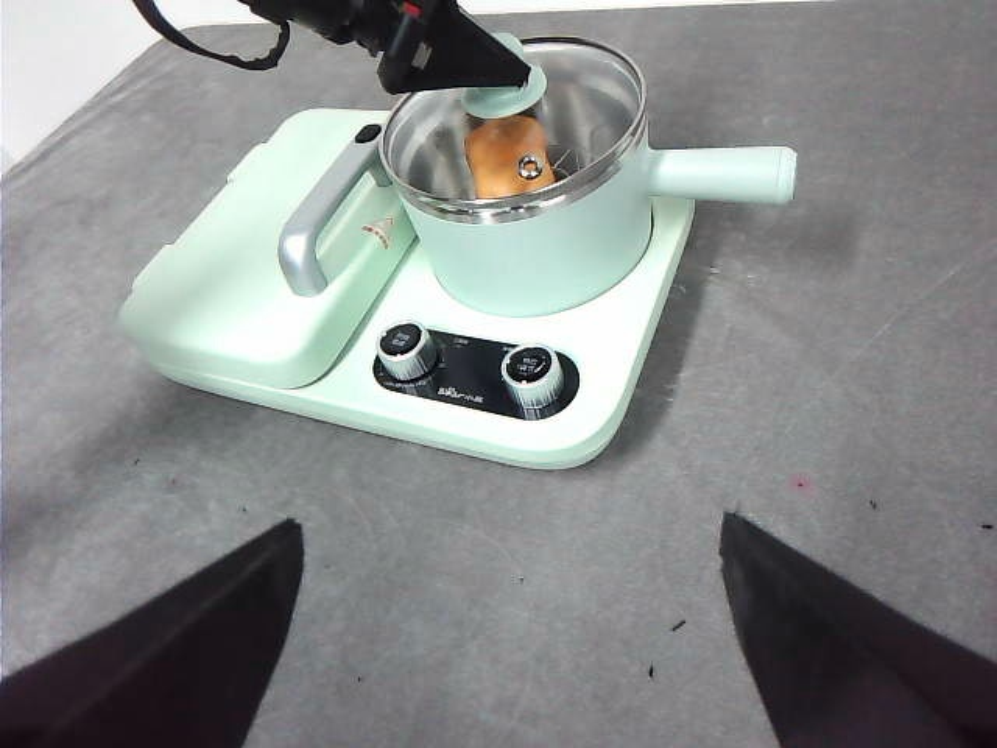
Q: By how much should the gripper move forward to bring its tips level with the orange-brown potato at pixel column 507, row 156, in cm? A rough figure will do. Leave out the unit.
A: 32
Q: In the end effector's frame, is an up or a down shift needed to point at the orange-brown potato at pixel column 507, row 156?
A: up
